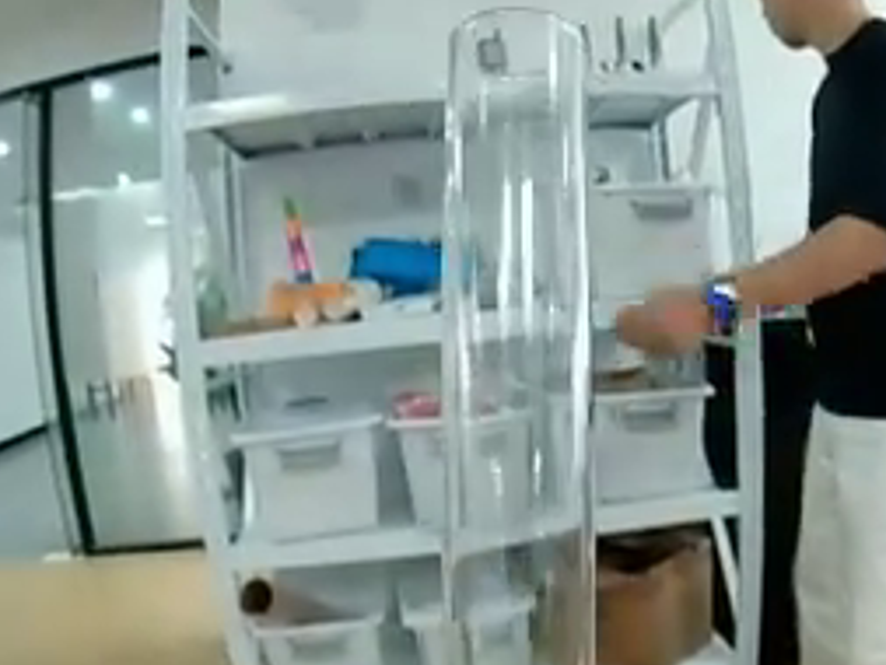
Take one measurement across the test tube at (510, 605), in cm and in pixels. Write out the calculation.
True size ≈ 1.9 cm
Endpoints: (446, 605), (590, 605)
Size in the image = 590 − 446 = 144 px
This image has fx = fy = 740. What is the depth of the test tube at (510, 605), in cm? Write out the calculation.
Depth = focal length × true size / size in the image = 740 × 1.9 / 144 = 9.8 cm
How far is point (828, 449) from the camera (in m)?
1.16
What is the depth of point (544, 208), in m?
0.10
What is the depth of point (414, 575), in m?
1.72
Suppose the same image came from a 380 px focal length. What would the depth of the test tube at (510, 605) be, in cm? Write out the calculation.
Depth = focal length × true size / size in the image = 380 × 1.9 / 144 = 5.0 cm
